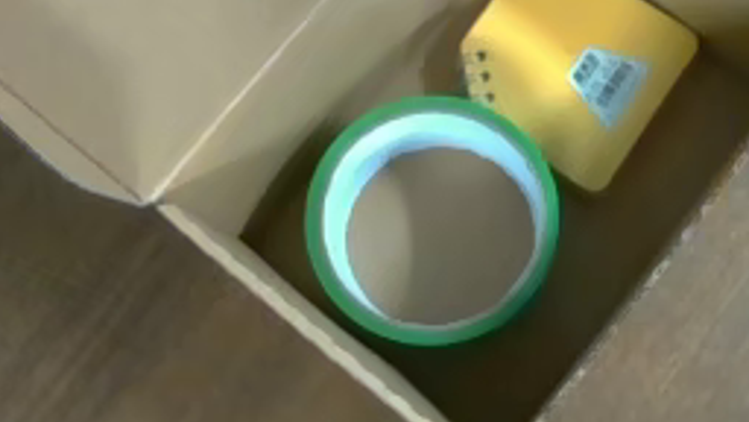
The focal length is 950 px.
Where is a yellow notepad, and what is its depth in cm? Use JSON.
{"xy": [574, 54], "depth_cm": 38.0}
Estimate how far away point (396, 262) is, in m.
0.383
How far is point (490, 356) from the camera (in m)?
0.376
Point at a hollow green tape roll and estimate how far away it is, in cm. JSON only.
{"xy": [425, 121], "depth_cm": 33.9}
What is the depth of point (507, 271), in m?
0.382
